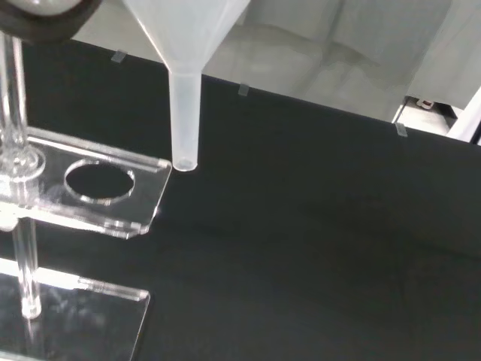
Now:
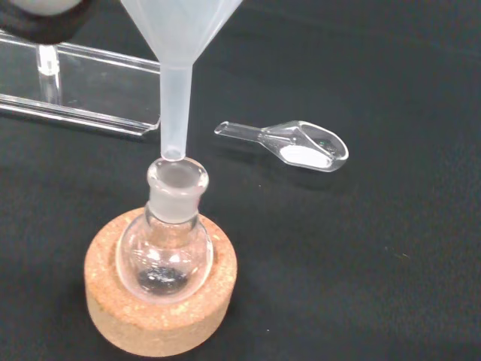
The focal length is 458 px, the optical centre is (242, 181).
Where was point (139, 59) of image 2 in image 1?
[116, 287]
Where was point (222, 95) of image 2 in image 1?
[190, 323]
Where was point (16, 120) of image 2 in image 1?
out of view
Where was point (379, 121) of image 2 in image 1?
[332, 346]
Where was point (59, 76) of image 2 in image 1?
[41, 317]
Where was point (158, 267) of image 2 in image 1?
out of view
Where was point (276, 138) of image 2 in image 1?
out of view
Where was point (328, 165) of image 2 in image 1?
out of view
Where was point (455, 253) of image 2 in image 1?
out of view
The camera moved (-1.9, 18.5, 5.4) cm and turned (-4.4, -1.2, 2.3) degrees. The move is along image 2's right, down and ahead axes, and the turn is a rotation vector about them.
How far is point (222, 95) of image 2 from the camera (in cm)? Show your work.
Same point in image 1: (190, 323)
Lens distortion: small
Corrected for the turn = (190, 323) rotated by (4.4, 1.2, -2.3) degrees = (206, 287)
Disparity in y = 287 − 95 = 192 px
Pixels from centre = 287 − 181 = 106 px
Depth = (focal length × move down − pixels from centre × move ahead) ÷ disparity = (458 × 18.5 − 106 × 5.4) ÷ 192 = (8473 − 572.4) ÷ 192 = 7900.6 ÷ 192 = 41.1 cm
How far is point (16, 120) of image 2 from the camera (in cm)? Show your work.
Same point in image 1: out of view, so can't triangulate
Estimated depth ≈ 34.0 cm
